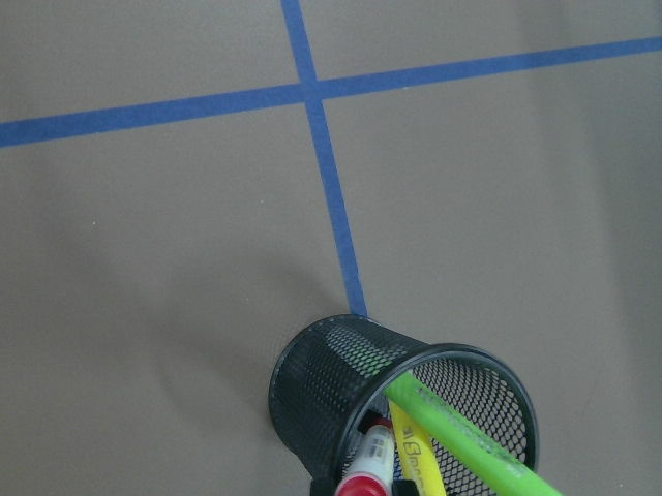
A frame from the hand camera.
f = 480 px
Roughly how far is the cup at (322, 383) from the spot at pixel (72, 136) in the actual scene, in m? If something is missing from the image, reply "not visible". 0.155
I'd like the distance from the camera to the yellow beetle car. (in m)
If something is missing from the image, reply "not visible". not visible
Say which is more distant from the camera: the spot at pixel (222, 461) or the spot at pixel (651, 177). spot at pixel (651, 177)
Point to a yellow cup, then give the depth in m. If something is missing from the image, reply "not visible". not visible
